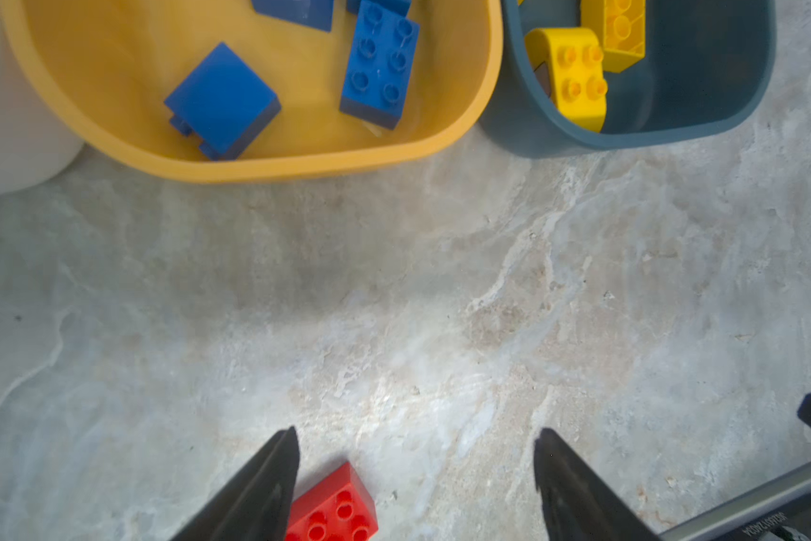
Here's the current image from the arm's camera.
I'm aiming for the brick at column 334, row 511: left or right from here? Left.
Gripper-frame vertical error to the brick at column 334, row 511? Down: 9.2 centimetres.
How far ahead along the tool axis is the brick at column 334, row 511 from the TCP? About 3.2 centimetres.
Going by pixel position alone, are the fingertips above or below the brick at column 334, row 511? Above.
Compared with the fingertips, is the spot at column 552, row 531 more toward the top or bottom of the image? Bottom.
